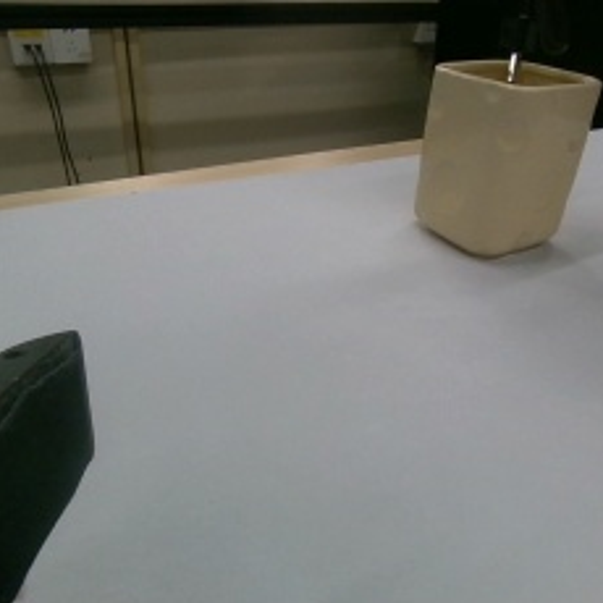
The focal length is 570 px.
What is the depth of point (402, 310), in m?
0.313
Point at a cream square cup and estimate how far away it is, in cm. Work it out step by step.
Pixel: (504, 137)
Opposite edges: (485, 256), (517, 81)
Apparent size = √((517 - 485)² + (256 - 81)²) = 178 px
Physical size ≈ 10.5 cm
Distance = focal length × physical size / apparent size = 570 × 10.5 / 178 = 33.6 cm
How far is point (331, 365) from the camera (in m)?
0.270
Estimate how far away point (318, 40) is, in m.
1.619
